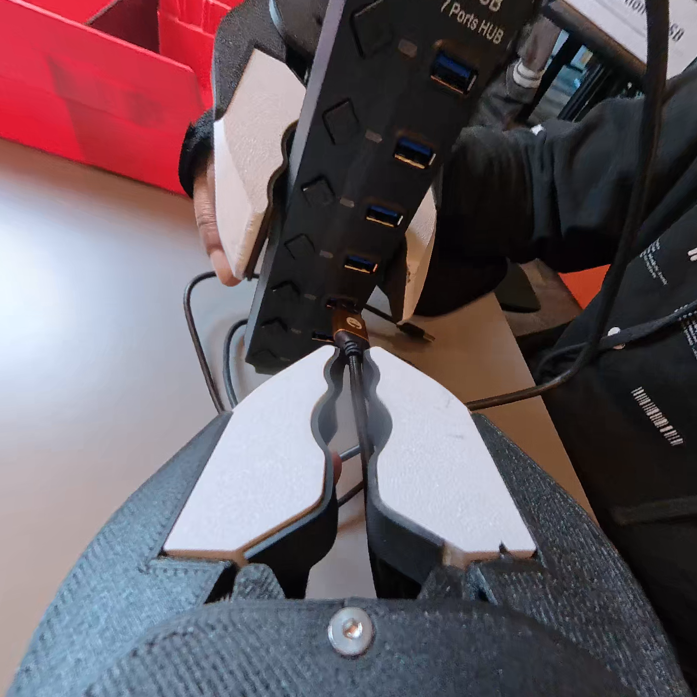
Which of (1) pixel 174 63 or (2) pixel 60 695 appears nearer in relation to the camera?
(2) pixel 60 695

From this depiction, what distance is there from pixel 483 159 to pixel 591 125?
9.7cm

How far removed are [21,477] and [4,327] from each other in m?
0.096

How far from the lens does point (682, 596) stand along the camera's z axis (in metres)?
0.252

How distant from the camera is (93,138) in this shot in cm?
30.2

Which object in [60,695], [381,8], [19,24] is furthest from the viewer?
[19,24]

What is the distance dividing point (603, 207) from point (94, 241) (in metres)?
0.427

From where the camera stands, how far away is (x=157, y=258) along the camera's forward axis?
0.293m

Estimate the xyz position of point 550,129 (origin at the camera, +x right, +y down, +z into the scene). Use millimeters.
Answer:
(199, -211, 381)

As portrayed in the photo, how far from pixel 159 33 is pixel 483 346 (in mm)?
452

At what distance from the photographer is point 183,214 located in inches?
12.95

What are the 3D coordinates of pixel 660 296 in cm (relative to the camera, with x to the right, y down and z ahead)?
(25.2, -4.0, 30.0)

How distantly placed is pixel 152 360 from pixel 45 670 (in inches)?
8.65

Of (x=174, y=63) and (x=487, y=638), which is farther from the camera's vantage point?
(x=174, y=63)

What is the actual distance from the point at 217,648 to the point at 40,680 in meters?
0.023

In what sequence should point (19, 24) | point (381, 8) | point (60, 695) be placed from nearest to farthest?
point (60, 695), point (381, 8), point (19, 24)

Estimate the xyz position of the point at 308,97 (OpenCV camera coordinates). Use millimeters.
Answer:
(-12, -77, 123)

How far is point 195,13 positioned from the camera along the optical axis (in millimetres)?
395

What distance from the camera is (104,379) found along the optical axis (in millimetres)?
228

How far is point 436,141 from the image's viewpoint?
12.5cm

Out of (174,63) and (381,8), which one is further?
(174,63)

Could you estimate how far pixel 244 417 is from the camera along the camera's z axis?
0.092 metres

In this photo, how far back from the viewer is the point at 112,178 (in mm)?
325
